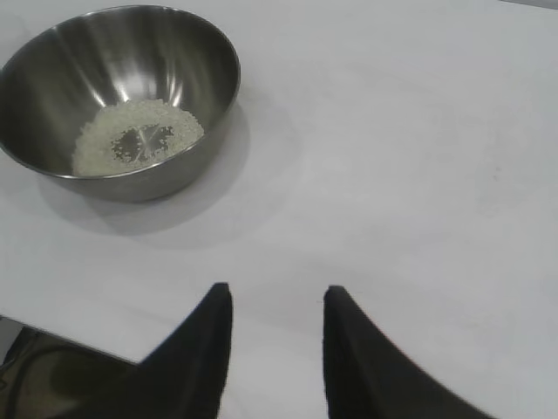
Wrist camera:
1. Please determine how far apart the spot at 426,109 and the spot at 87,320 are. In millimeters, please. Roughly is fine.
358 millimetres.
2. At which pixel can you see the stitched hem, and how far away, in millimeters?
No stitched hem in this image.
